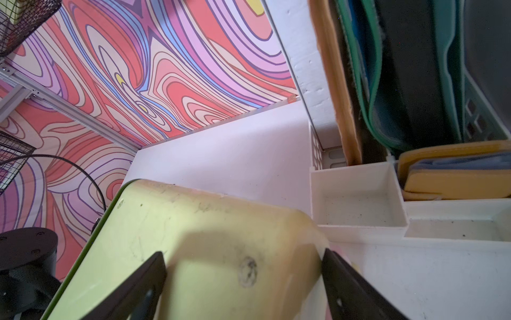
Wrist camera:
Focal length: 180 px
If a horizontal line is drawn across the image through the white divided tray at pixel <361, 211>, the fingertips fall below it.
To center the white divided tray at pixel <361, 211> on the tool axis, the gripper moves 15.8 centimetres to the right and 8.4 centimetres down.
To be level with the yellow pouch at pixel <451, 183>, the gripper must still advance 6.5 centimetres.
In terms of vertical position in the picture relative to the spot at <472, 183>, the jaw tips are further down.
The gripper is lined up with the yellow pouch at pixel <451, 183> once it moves 17.1 centimetres to the right and 0.4 centimetres up.
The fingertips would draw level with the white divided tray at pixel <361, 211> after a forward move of 13.3 centimetres.
